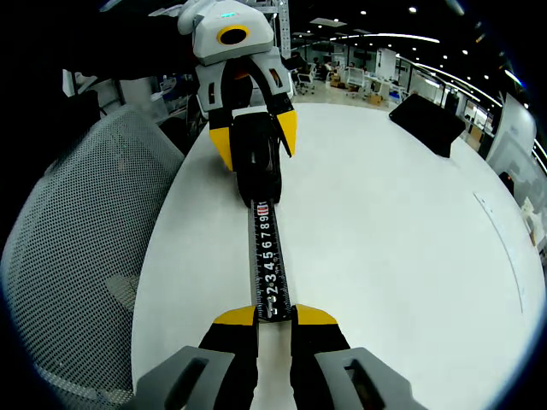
So how far away from us is the tape measure in this picture?

13.2 cm

Quick check: width of the tape measure?

2.2 cm

